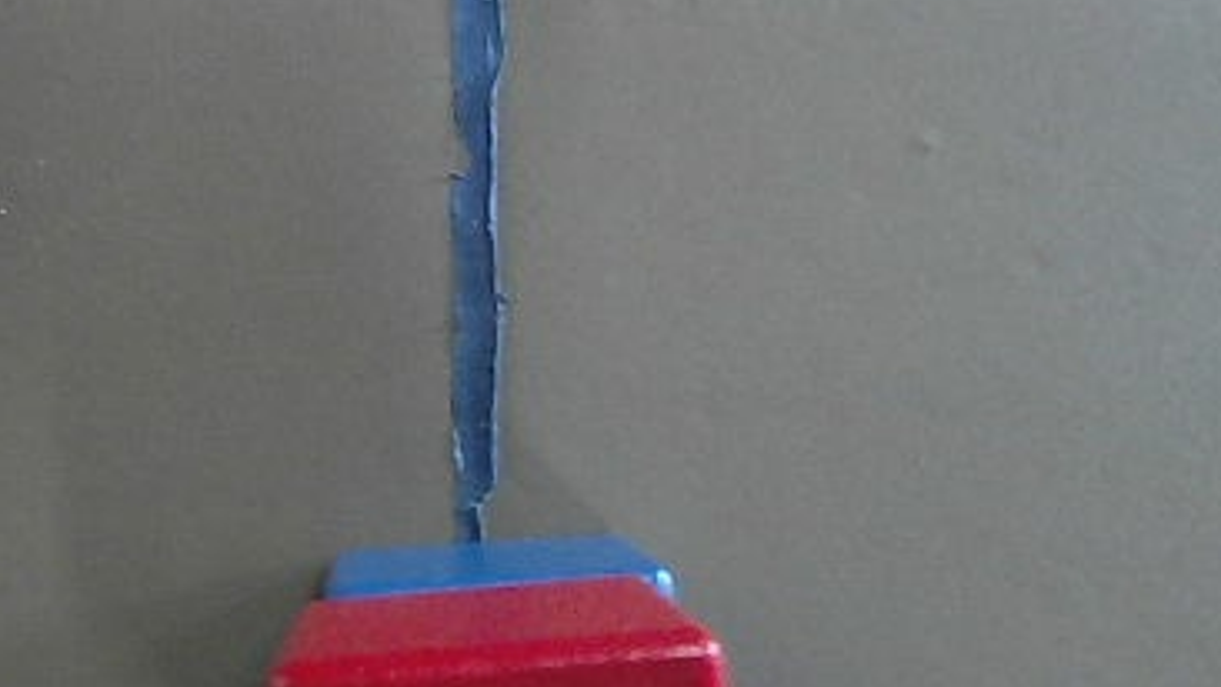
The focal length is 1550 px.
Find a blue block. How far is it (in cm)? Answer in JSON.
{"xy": [398, 571], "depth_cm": 27.1}
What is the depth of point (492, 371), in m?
0.28
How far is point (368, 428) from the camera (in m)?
0.28
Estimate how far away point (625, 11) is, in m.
0.29
